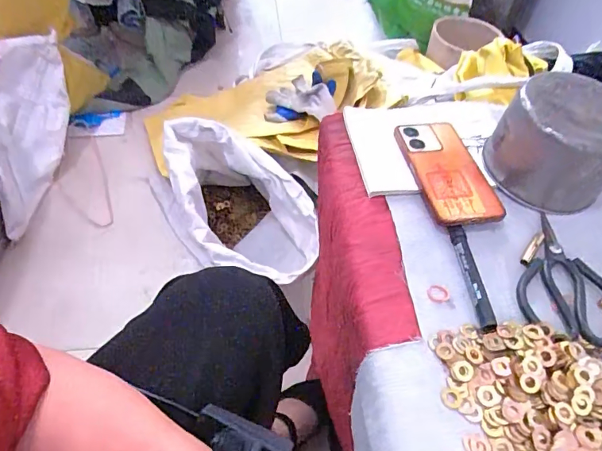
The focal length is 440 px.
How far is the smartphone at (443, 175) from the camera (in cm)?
51.5
